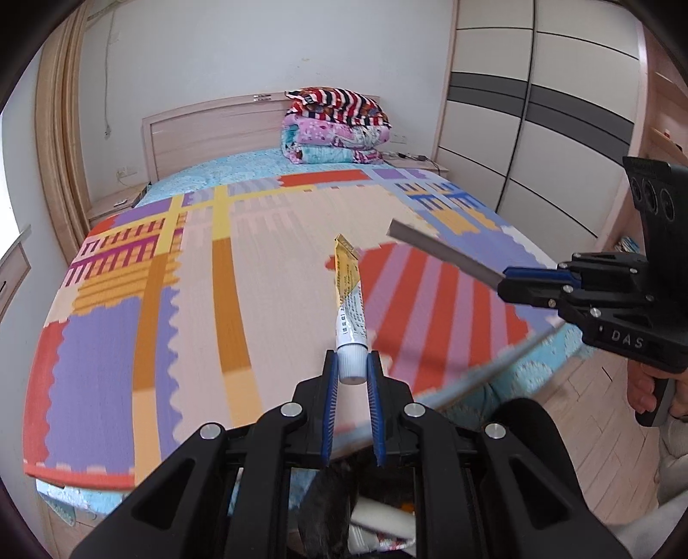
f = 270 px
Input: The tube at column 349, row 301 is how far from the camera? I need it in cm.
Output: Maybe 14.1 centimeters.
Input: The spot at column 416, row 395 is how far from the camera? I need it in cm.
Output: Maybe 18.5 centimeters.
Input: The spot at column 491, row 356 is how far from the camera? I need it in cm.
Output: Maybe 21.7 centimeters.
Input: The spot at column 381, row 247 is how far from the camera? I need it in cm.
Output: Maybe 32.4 centimeters.
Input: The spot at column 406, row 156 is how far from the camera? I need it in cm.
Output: Maybe 200.2 centimeters.
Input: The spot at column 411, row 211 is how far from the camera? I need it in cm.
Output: Maybe 41.0 centimeters.
